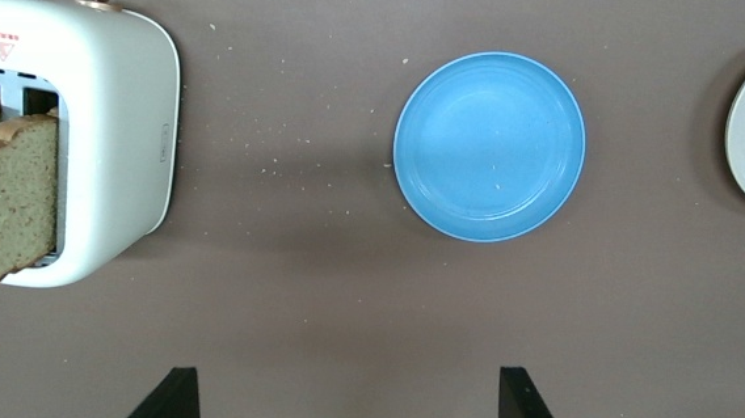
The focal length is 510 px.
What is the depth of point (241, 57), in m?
0.518
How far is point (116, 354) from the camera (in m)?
0.598
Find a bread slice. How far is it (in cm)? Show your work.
Position in the image: (9, 165)
Endpoints: (8, 121), (8, 273)
Size in the image = 273 - 121 = 152 px
Actual size ~ 10.7 cm
Distance = focal length * actual size / size in the image = 510 * 10.7 / 152 = 35.9 cm
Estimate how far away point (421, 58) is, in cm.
52.2
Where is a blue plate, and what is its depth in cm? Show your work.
Position in the image: (491, 134)
Endpoints: (394, 147), (584, 147)
Size in the image = 584 - 394 = 190 px
Actual size ~ 19.9 cm
Distance = focal length * actual size / size in the image = 510 * 19.9 / 190 = 53.4 cm
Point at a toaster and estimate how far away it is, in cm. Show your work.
Position in the image: (88, 58)
Endpoints: (69, 3), (69, 283)
Size in the image = 283 - 3 = 280 px
Actual size ~ 21.8 cm
Distance = focal length * actual size / size in the image = 510 * 21.8 / 280 = 39.7 cm
